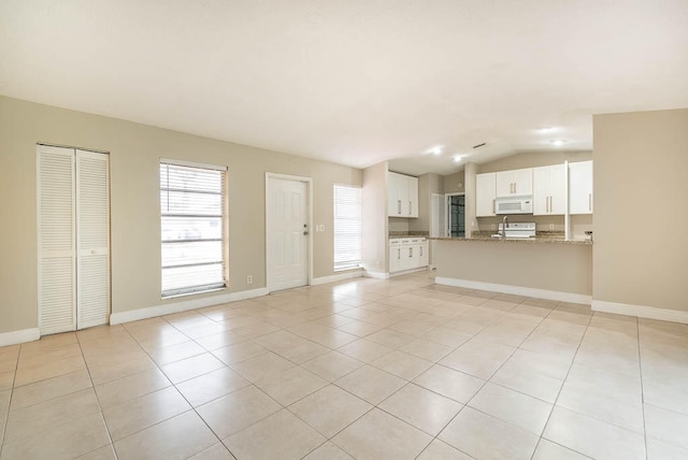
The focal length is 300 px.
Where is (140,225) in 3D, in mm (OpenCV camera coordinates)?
(-2644, -63, 3898)

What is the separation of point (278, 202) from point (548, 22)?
4.34 m

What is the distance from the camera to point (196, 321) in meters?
3.82

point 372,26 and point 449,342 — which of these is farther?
point 449,342

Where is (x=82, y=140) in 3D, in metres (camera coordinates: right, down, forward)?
(-3.05, -1.05, 3.50)

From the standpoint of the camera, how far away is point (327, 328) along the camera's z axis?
3.54 metres

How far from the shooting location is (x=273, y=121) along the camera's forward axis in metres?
4.13

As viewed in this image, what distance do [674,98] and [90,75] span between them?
20.3 feet

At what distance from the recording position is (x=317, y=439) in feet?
5.60

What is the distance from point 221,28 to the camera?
2326mm

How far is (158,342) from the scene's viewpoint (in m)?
3.16

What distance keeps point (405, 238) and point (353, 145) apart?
9.62 ft

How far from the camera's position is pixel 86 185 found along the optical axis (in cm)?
357

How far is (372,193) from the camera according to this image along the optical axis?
22.5 ft

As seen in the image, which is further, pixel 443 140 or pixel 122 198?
pixel 443 140

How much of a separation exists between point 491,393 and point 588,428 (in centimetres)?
54

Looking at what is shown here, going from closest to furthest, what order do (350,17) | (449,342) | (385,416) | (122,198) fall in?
(385,416), (350,17), (449,342), (122,198)

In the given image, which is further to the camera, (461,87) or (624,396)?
(461,87)

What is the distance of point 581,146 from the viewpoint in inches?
243

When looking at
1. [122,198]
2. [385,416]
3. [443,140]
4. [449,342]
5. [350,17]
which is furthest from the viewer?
[443,140]

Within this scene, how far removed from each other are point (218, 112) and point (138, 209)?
1630 millimetres

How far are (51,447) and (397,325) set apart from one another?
2992mm

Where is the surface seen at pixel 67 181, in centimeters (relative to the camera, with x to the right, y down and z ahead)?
(-318, -56, 345)
